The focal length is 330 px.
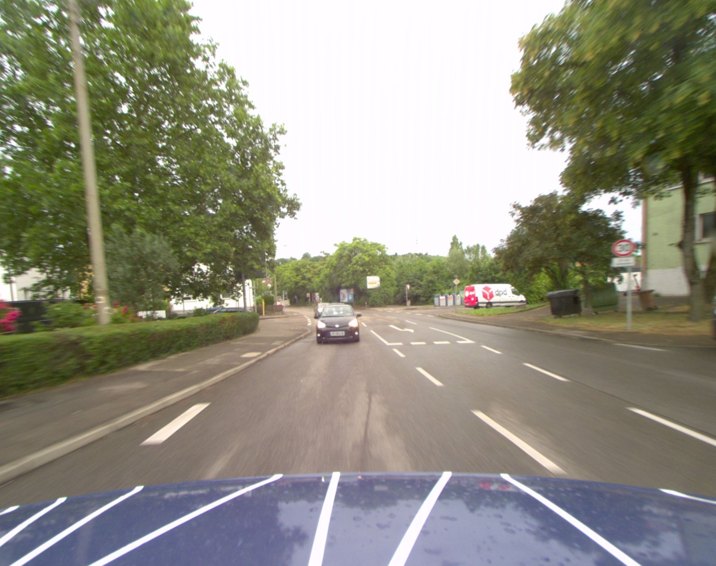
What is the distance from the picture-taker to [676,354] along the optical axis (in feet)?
28.6

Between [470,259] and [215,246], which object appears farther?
[470,259]

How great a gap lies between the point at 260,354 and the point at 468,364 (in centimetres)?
627

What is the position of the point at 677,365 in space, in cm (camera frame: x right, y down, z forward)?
(671, 177, 730)

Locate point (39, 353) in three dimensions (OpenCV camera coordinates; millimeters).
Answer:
(-5710, 1248, 5421)

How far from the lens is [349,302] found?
60600mm

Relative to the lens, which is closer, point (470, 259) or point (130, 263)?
point (130, 263)

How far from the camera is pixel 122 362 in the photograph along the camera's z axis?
7.45 meters

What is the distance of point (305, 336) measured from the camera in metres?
15.8

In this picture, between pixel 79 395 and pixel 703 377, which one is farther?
pixel 703 377

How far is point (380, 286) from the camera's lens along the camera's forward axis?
50463 mm

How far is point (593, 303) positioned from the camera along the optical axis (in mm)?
16071

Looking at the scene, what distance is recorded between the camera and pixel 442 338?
1352cm

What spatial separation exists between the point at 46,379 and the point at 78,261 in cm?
1154

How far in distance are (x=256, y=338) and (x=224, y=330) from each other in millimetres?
2415

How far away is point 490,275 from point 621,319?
115 feet

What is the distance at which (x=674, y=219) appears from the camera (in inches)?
730

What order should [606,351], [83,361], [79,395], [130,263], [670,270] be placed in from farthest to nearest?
[670,270]
[130,263]
[606,351]
[83,361]
[79,395]

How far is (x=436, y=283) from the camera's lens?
52.5m

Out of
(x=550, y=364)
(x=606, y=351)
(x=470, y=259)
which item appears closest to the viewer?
(x=550, y=364)

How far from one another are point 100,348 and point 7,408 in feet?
5.91

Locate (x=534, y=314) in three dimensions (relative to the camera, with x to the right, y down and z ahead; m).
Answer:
(10.64, 1.99, 20.65)

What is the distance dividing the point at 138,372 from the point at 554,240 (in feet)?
64.6
